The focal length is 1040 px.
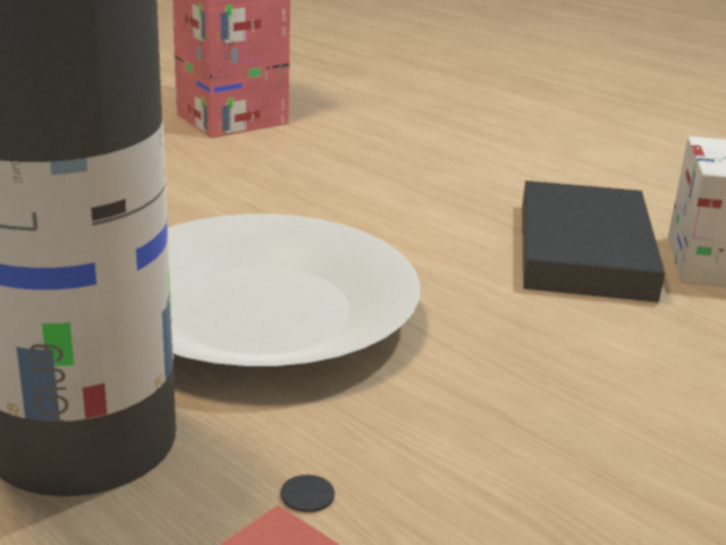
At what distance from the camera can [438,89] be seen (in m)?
0.985

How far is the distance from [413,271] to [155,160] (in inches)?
8.84

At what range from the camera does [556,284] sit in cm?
63.2

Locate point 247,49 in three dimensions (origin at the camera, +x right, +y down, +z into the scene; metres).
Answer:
(-0.092, -0.178, 0.829)

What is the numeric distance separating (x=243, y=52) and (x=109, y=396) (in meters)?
0.456

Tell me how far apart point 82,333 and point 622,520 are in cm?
24.2

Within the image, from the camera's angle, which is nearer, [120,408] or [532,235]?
[120,408]

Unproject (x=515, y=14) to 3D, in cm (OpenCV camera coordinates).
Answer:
(18.3, -30.9, 125.9)

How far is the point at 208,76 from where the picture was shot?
2.695 feet

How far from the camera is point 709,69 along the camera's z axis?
3.539 ft

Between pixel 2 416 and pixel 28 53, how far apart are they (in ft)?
0.527

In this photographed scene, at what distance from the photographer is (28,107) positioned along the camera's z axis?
367mm

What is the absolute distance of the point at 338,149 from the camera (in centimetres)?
83.4

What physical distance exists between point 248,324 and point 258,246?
8.4 centimetres

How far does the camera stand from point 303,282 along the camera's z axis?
62.4 centimetres

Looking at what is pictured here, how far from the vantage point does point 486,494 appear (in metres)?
0.465

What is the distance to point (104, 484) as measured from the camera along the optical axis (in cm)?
45.1

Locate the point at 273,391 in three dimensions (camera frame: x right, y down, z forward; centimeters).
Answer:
(-4.5, 6.0, 52.8)

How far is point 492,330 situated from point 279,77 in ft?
1.172
